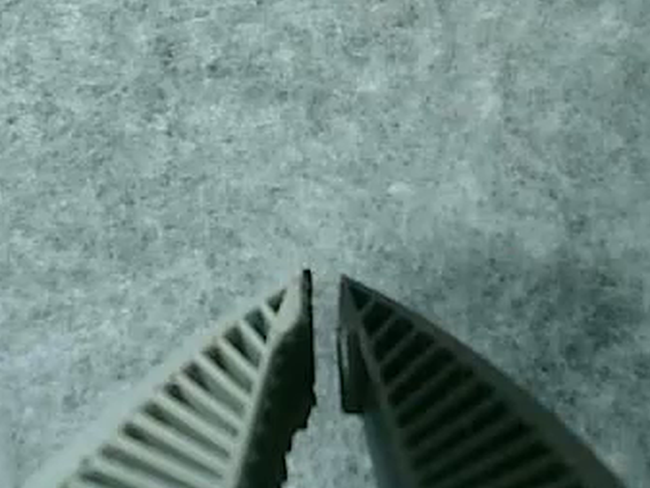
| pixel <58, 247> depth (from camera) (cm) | 17.2 |
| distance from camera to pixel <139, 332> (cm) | 16.7 |
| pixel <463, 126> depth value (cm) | 16.4 |
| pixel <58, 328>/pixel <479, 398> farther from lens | pixel <58, 328> |
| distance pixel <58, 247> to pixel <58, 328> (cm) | 1.5 |
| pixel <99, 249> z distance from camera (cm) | 17.1 |
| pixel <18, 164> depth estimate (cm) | 17.6 |
